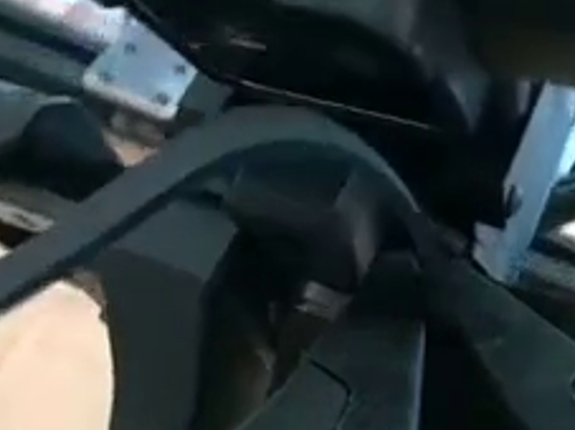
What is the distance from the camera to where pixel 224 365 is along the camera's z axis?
0.110 metres

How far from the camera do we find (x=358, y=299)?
0.090m

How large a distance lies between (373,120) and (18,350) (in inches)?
6.04

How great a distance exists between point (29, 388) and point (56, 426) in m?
0.013

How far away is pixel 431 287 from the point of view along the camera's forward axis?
0.095 metres

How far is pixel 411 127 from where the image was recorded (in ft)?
0.334

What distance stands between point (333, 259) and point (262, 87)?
0.083 ft

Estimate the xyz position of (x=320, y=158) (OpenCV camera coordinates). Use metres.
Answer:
(0.004, -0.007, 0.106)

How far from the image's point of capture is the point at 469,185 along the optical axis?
0.106 metres

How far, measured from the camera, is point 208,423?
4.31 inches

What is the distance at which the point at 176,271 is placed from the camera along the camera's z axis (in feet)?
0.351

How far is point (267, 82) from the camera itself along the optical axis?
11.0 cm

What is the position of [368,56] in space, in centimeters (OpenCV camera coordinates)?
(0.9, -1.7, 8.9)

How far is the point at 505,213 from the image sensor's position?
4.25 inches

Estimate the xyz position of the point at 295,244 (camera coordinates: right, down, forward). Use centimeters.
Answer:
(0.1, 0.4, 11.1)
